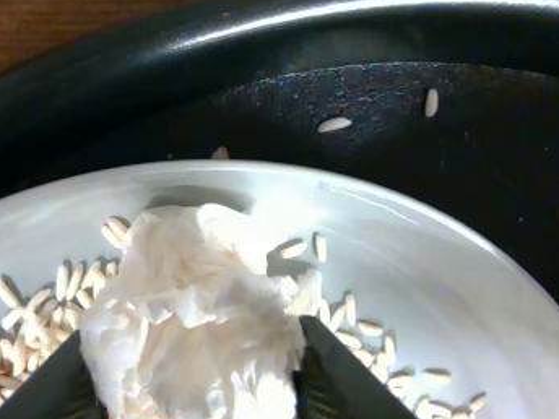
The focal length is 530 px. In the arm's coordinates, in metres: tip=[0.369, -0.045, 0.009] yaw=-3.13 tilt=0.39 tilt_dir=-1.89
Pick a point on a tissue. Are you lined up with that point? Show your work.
Tissue: pixel (179, 267)
Going straight down, the gripper lands at: (201, 342)
Gap right in the image ≈ -0.005 m
Gap up in the image ≈ 0.016 m
Image right, in the arm's axes = (cos(yaw), sin(yaw)) = (cos(-3.13), sin(-3.13)) = (-1.000, -0.012)
Image up, in the arm's axes = (-sin(yaw), cos(yaw)) = (0.012, -1.000)
Move = gap right * image right + gap up * image up = -0.005 * (-1.000, -0.012) + 0.016 * (0.012, -1.000) = (0.005, -0.016) m
Target = tip + move = (0.369, -0.045) + (0.005, -0.016) = (0.374, -0.061) m
Distance to move = sqrt(0.005^2 + (-0.016)^2) = 0.017 m
Lined up (within 0.02 m)? 0.017 < 0.02, so yes
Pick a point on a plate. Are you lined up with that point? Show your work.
Plate: pixel (449, 293)
Going straight down, the gripper lands at: (201, 342)
Gap right in the image ≈ 0.052 m
Gap up in the image ≈ 0.005 m
Image right, in the arm's axes = (cos(yaw), sin(yaw)) = (cos(-3.13), sin(-3.13)) = (-1.000, -0.012)
Image up, in the arm's axes = (-sin(yaw), cos(yaw)) = (0.012, -1.000)
Move = gap right * image right + gap up * image up = 0.052 * (-1.000, -0.012) + 0.005 * (0.012, -1.000) = (-0.052, -0.006) m
Target = tip + move = (0.369, -0.045) + (-0.052, -0.006) = (0.317, -0.051) m
Distance to move = sqrt((-0.052)^2 + (-0.006)^2) = 0.052 m
Lined up (within 0.02 m)? 0.052 >= 0.02, so no
